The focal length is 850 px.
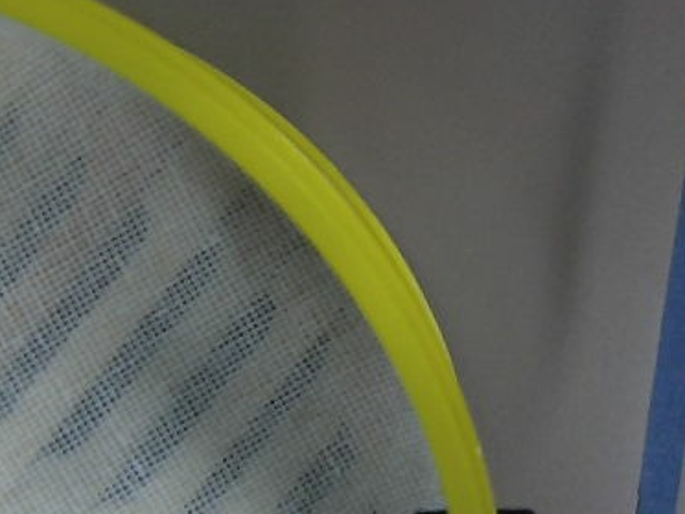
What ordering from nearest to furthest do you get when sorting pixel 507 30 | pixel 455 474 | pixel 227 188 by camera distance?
pixel 455 474 < pixel 227 188 < pixel 507 30

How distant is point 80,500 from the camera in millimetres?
164

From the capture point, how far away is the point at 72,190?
0.505 feet

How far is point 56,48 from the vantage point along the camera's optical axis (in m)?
0.148

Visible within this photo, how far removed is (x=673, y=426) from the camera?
0.630ft

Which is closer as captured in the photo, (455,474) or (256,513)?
(455,474)

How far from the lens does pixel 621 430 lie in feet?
0.629

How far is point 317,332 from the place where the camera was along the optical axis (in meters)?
0.154

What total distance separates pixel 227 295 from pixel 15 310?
0.126ft

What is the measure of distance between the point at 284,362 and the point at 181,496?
0.033 metres

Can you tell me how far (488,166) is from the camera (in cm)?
18.3

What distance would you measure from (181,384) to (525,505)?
8.6cm

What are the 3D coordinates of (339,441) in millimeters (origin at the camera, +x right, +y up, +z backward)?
(0, -34, -157)

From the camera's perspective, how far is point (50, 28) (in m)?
0.118

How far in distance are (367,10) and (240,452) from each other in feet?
0.305

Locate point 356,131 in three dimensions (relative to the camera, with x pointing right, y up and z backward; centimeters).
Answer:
(0.3, 2.7, -18.2)

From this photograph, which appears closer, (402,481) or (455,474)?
(455,474)

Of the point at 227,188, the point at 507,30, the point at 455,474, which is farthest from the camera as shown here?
the point at 507,30

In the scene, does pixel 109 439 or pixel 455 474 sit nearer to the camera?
pixel 455 474

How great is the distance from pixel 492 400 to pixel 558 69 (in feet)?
0.246

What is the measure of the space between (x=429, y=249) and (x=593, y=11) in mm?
62

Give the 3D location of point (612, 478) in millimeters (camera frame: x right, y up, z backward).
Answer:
(62, -51, -193)

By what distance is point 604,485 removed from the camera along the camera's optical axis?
19.4 cm
